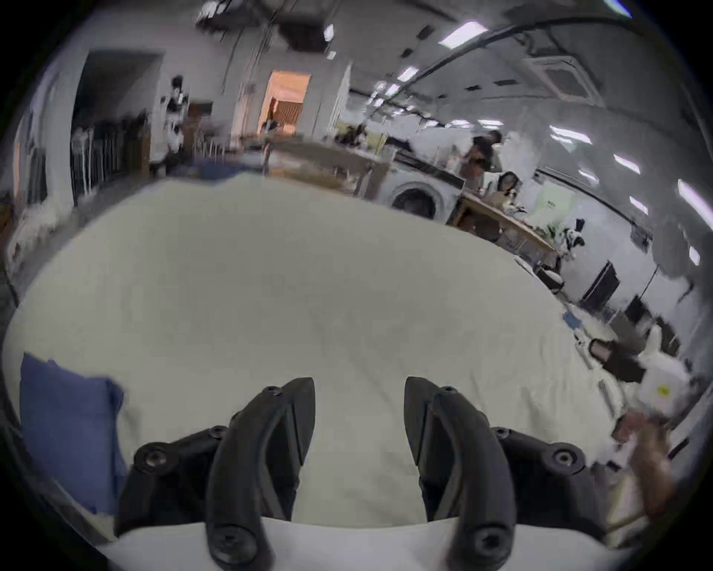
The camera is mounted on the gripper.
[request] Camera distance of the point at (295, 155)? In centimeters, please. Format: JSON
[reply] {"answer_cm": 122.9}
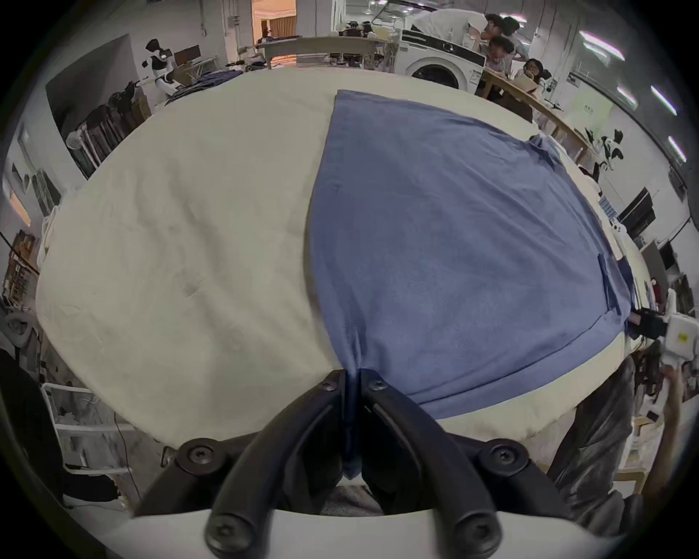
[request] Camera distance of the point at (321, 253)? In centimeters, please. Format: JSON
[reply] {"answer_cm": 16.3}
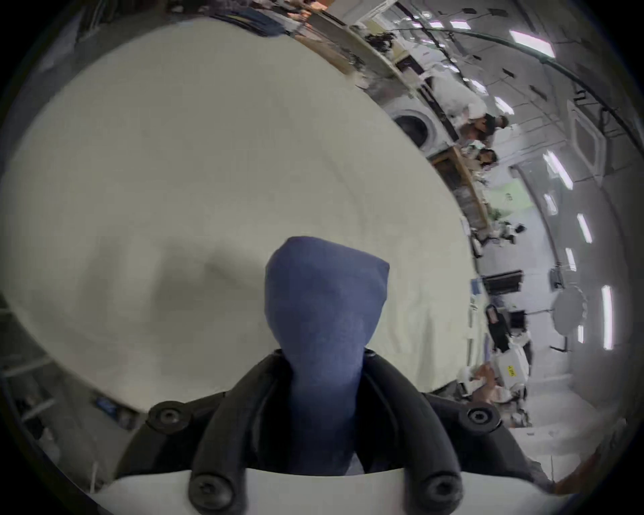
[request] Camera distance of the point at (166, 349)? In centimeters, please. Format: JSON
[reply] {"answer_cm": 13.4}
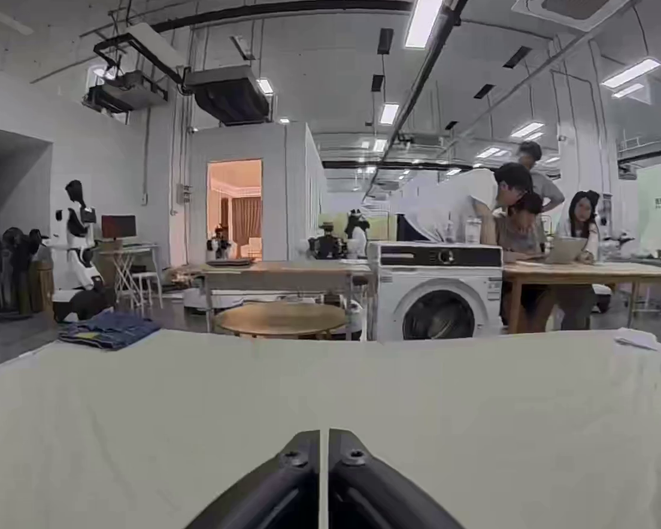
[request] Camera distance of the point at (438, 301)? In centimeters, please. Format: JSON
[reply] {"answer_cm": 151.5}
